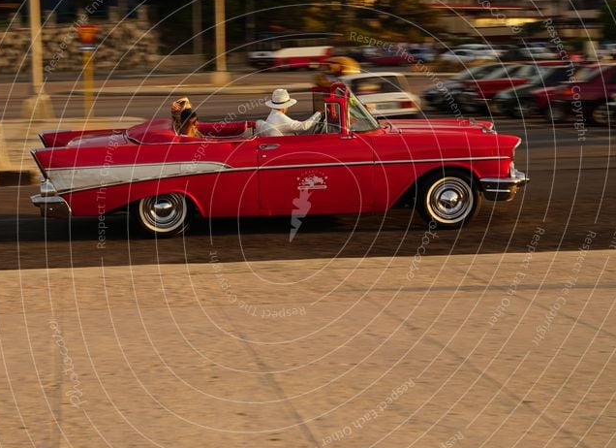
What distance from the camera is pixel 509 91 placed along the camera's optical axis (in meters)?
28.1

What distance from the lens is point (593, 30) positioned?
78.0 m

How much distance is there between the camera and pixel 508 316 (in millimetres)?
7627

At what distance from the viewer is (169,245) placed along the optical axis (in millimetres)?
10996

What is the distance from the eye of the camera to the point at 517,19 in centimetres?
7049

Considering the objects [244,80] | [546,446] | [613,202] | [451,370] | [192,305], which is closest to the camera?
[546,446]

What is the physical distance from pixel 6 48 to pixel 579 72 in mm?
36733

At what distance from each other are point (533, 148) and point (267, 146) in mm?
9892

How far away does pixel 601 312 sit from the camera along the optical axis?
7679mm

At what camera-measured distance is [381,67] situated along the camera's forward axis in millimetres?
55934

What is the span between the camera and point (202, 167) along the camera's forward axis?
1096cm

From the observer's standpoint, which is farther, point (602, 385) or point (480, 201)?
point (480, 201)

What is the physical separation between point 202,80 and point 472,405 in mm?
47921

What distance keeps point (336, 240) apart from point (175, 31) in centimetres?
5632

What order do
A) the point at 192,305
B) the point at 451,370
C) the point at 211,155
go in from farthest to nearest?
1. the point at 211,155
2. the point at 192,305
3. the point at 451,370

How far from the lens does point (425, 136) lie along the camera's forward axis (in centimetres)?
1121

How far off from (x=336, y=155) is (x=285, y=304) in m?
3.13

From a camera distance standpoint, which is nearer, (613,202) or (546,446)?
(546,446)

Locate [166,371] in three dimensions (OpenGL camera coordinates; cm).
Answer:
(-81, -84, -650)

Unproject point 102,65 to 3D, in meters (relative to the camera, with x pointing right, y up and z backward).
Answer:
(-10.41, 8.01, -57.77)

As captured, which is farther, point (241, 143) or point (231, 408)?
point (241, 143)

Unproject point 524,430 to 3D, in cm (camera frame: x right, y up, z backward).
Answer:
(104, -99, -548)

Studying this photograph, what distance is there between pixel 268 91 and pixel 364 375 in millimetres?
34283
